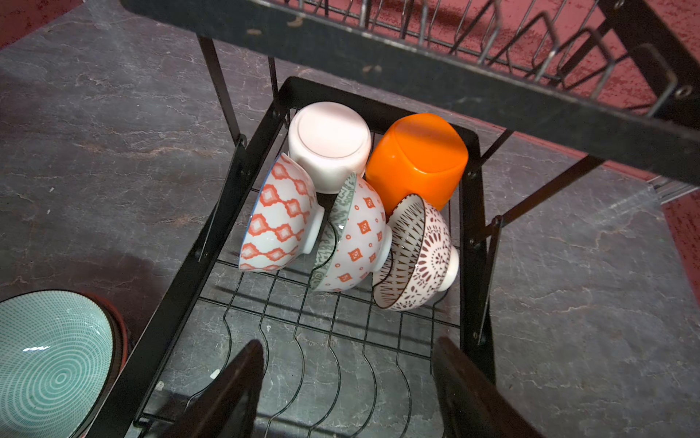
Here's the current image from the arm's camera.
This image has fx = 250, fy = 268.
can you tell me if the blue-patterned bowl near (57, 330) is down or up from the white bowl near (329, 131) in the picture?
down
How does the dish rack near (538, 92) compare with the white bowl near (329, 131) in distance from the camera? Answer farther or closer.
closer
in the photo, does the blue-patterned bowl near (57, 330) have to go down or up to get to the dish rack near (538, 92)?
up
